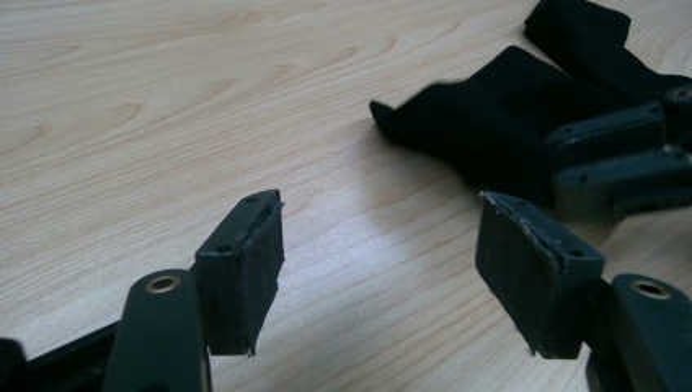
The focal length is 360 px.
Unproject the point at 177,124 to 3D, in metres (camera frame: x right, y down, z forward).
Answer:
(-0.086, -0.036, 0.179)

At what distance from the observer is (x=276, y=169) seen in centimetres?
17.0

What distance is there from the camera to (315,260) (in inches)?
5.73

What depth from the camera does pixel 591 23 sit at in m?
0.261

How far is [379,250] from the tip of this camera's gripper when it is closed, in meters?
0.041

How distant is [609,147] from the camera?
0.136 meters

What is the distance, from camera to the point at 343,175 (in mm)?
173

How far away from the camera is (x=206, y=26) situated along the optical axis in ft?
0.756

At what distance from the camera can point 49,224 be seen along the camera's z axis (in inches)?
5.54

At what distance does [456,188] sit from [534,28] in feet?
0.567

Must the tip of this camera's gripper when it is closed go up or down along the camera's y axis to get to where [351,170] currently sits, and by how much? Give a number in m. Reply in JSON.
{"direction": "up", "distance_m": 0.020}

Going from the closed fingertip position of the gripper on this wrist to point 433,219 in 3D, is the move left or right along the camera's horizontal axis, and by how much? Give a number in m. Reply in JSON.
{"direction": "right", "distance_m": 0.031}

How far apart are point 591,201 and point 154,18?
0.265 m

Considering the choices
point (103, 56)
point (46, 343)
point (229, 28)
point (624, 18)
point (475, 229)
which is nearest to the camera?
point (46, 343)

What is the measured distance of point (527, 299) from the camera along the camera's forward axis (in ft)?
0.253

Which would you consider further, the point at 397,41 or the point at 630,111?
the point at 397,41

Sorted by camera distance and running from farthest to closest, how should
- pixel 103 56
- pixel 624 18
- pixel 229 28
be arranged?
pixel 624 18 > pixel 229 28 > pixel 103 56

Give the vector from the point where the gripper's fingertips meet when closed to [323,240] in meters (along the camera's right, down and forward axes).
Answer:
(-0.019, 0.011, 0.038)

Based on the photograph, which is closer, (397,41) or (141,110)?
(141,110)

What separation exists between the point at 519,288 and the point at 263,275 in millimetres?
59

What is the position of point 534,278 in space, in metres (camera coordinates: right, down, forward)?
(0.040, 0.017, 0.074)

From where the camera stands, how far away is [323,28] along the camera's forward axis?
9.65 inches

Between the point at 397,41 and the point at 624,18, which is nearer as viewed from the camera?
the point at 397,41

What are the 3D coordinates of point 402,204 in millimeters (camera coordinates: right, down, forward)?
(26, 4, 167)

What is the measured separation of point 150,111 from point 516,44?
0.826 feet

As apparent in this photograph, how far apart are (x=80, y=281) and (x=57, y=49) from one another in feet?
0.493
